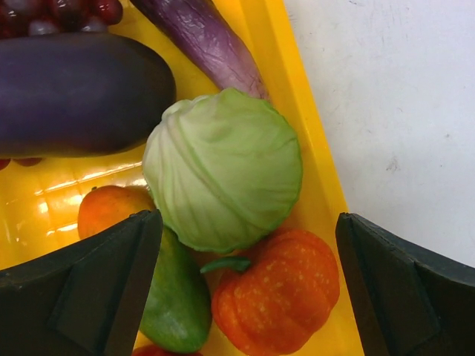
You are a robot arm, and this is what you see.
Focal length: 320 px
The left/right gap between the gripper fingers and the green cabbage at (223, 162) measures 0.013 m to the left.
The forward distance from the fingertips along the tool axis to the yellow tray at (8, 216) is 0.046 m.
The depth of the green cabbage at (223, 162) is 0.166 m.
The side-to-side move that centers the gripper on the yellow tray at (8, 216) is 0.177 m to the left.
